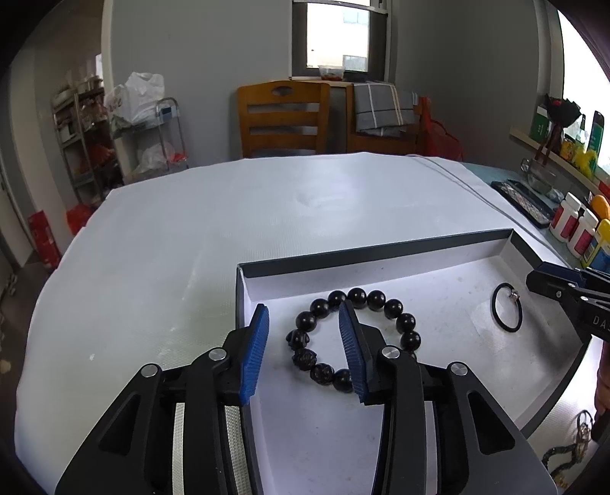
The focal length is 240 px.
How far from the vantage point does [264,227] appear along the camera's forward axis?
251 millimetres

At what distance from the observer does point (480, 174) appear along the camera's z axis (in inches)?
16.66

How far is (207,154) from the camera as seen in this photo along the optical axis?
103.9 cm

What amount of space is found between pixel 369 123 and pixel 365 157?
2.058 ft

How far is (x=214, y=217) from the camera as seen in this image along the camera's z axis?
26.7 cm

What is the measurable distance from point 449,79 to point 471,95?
155 millimetres

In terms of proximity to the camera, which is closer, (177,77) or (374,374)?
(374,374)

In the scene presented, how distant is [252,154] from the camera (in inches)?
40.21

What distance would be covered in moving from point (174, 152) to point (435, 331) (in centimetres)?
110.4

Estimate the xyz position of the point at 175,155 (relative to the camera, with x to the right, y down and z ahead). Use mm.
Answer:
(-593, -439, 890)

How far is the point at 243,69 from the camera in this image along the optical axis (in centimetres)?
79.2

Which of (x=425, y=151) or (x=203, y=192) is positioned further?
(x=425, y=151)

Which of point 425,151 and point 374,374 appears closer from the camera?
point 374,374

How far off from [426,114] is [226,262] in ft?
3.656

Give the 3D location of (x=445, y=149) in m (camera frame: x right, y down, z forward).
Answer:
(0.646, -0.472, 0.866)

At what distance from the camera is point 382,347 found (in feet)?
0.256

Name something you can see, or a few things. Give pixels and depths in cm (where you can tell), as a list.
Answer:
- black bead bracelet [404,323]
- small metal charm [514,295]
- shallow dark-rimmed box [381,254]: 17.1 cm

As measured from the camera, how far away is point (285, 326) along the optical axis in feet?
0.526
